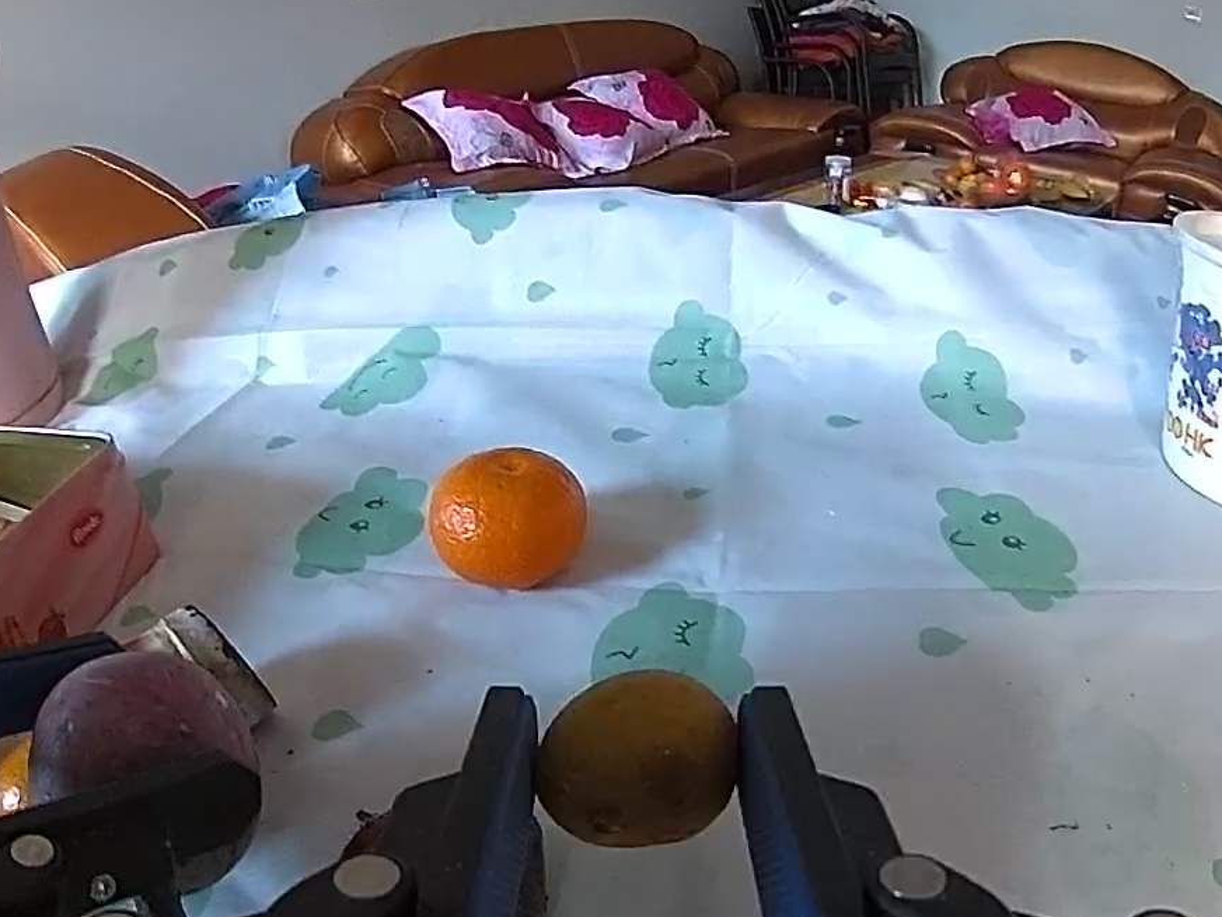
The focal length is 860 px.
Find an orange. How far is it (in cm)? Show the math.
Position in the image: (506, 520)
Endpoints: (426, 518), (587, 518)
Apparent span = 587 - 426 = 161 px
Real span: about 4.9 cm
Depth = focal length * real span / apparent span = 860 * 4.9 / 161 = 26.2 cm
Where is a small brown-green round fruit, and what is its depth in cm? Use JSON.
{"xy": [638, 762], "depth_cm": 11.0}
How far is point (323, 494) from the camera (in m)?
0.31
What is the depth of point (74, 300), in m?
0.46
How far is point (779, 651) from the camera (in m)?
0.23
